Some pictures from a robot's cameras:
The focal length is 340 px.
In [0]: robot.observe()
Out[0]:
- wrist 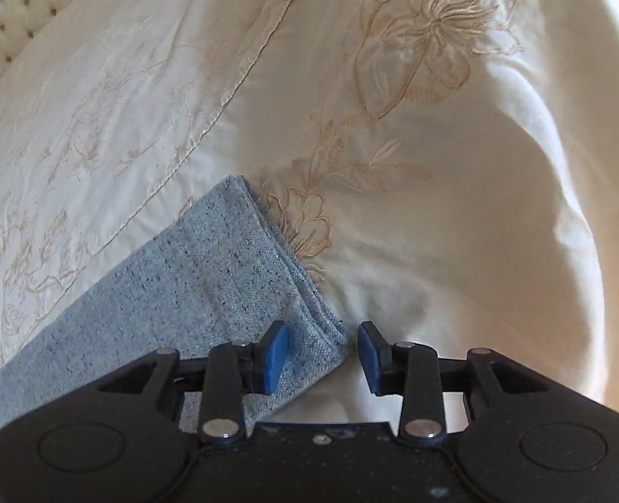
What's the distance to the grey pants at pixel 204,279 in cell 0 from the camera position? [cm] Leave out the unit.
23.0
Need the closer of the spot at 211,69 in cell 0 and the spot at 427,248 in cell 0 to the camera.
spot at 427,248 in cell 0
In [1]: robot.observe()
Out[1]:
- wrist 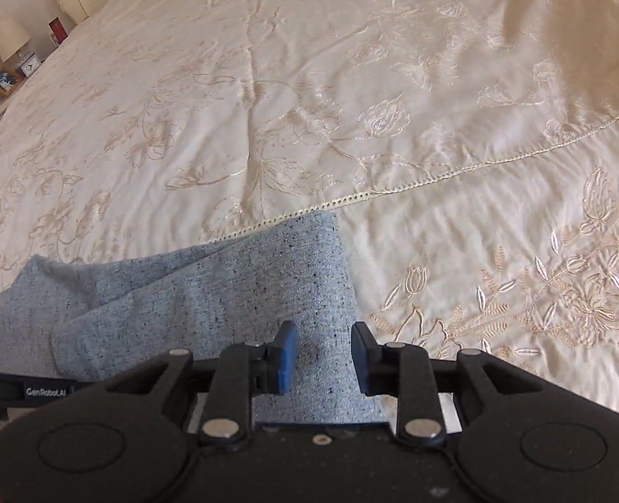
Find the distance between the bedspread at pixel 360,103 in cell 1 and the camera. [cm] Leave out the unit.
34.6
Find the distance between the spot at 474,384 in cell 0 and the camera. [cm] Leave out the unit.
7.3
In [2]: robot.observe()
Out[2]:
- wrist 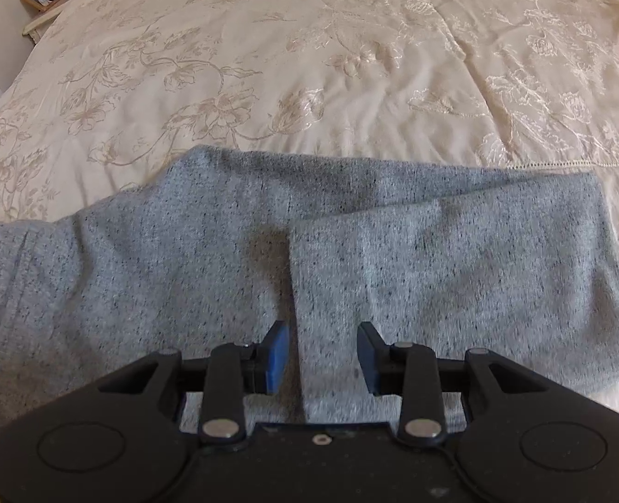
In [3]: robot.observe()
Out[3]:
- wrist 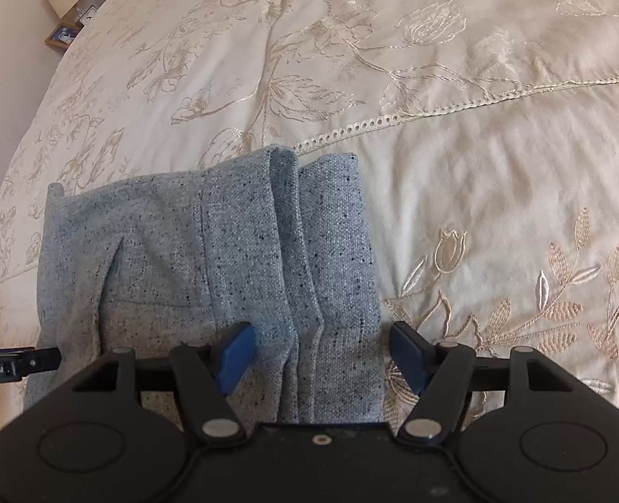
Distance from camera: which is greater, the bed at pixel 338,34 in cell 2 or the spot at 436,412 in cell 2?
bed at pixel 338,34 in cell 2
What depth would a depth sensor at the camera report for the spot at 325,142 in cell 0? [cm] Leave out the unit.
21.4
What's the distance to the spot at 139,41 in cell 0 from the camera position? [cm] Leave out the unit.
49.8
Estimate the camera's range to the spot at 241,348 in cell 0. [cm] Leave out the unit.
9.4
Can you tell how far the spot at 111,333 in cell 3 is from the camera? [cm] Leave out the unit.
17.7
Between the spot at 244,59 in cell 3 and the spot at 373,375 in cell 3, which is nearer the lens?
spot at 373,375 in cell 3
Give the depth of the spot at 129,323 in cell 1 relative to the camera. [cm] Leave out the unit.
21.3
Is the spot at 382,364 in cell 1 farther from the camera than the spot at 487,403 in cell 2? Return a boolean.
true
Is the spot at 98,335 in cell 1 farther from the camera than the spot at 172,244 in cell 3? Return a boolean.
true
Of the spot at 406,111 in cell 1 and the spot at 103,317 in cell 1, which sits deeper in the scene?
spot at 406,111 in cell 1
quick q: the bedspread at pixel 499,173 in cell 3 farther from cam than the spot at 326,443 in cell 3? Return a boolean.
true
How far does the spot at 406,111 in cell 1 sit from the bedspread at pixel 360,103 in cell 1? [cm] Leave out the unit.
5.1
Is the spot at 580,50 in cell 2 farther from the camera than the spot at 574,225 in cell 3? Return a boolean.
true
